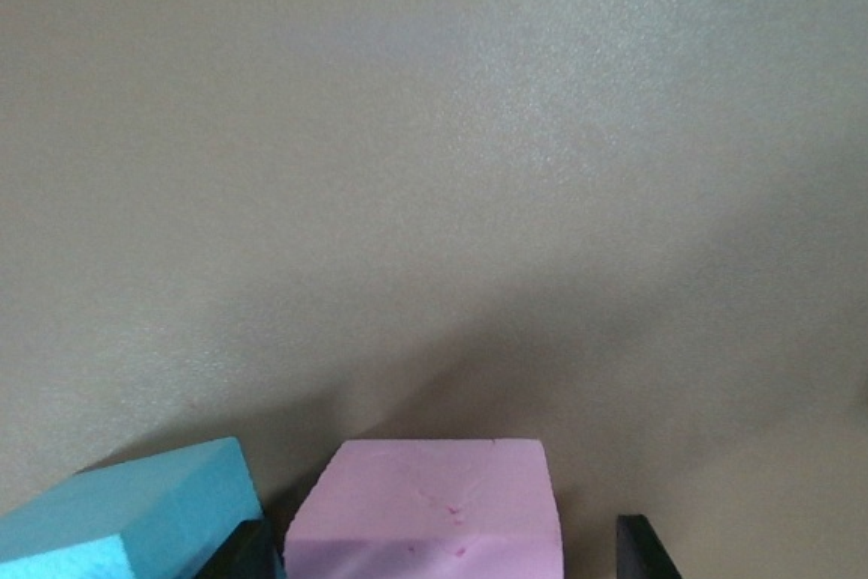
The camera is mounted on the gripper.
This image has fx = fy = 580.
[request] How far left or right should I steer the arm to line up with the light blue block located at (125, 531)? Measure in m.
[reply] 0.071 metres to the left
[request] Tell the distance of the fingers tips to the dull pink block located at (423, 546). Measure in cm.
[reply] 3.6 centimetres
